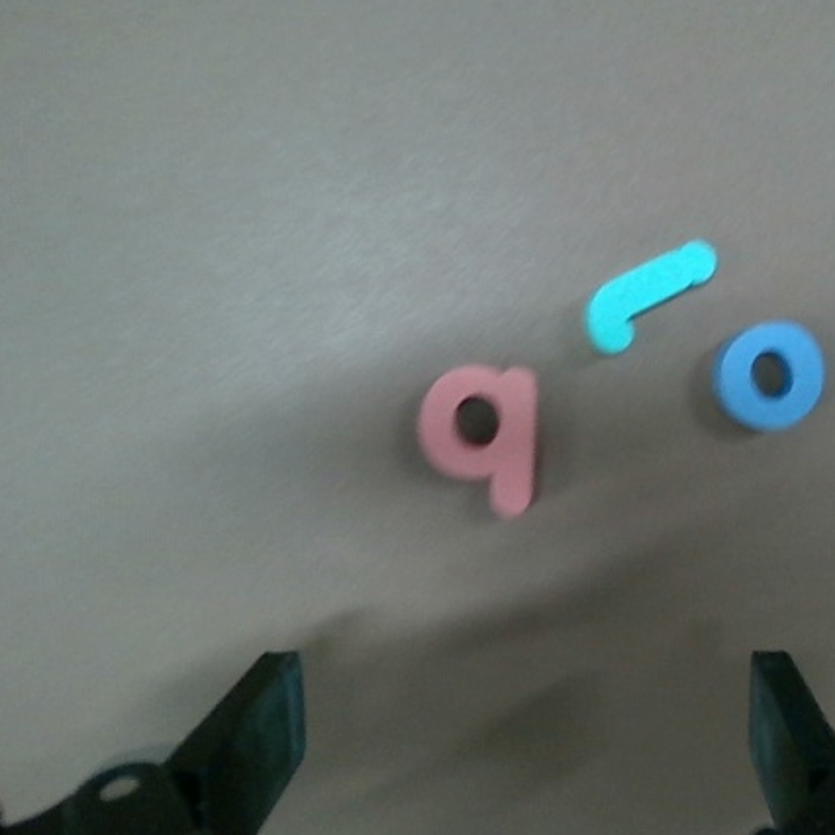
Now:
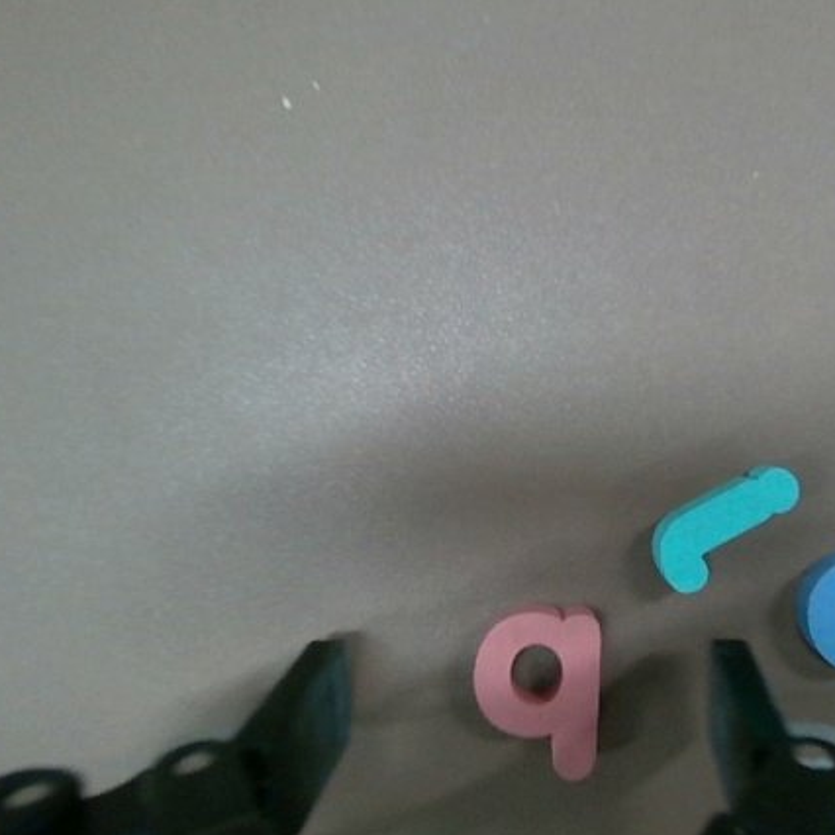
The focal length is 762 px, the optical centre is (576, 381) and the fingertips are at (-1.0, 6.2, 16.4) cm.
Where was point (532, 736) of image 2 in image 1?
[474, 476]
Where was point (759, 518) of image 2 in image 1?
[680, 285]
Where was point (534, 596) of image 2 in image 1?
[475, 356]
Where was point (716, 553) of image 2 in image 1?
[640, 316]
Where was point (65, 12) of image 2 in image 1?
out of view
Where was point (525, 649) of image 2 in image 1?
[467, 399]
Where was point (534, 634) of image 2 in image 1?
[475, 385]
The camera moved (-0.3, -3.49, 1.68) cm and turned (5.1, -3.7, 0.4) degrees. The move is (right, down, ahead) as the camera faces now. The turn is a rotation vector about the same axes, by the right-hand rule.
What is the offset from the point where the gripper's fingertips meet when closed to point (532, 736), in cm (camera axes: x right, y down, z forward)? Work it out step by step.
Match in image 1: (474, 476)
Lens distortion: small
Without the rotation = (474, 476) rotated by (-5.1, 3.7, -0.4) degrees = (523, 546)
Parallax in y = 546 - 736 = -190 px
Pixels from centre = 546 - 381 = 165 px
Depth = (focal length × move down - pixels from centre × move ahead) / parallax = (762 × (-3.49) - 165 × 1.68) / (-190) = (-2659.38 - 277.2) / (-190) = -2936.58 / (-190) = 15.5 cm
Right of the camera = (x - centre x) × depth / focal length = (532 - 576) × 15.5 / 762 = -0.9 cm
Down from the camera = (y - centre y) × depth / focal length = (736 - 381) × 15.5 / 762 = 7.2 cm
Offset = (right, down, depth) - fingertips = (-0.9, 7.2, 15.5) - (-1.0, 6.2, 16.4) = (0.1, 1.0, -0.9) cm
Between the fingers? yes
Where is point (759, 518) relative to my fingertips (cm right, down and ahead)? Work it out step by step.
Match in image 1: (680, 285)
Lens distortion: small
Without the rotation = (680, 285) rotated by (-5.1, 3.7, -0.4) degrees = (729, 352)
Parallax in y = 352 - 518 = -166 px
Pixels from centre = 352 - 381 = -29 px
Depth = (focal length × move down - pixels from centre × move ahead) / parallax = (762 × (-3.49) - (-29) × 1.68) / (-166) = (-2659.38 - (-48.72)) / (-166) = -2610.66 / (-166) = 15.7 cm
Right of the camera = (x - centre x) × depth / focal length = (759 - 576) × 15.7 / 762 = 3.8 cm
Down from the camera = (y - centre y) × depth / focal length = (518 - 381) × 15.7 / 762 = 2.8 cm
Offset = (right, down, depth) - fingertips = (3.8, 2.8, 15.7) - (-1.0, 6.2, 16.4) = (4.8, -3.4, -0.7) cm
Between the fingers? no
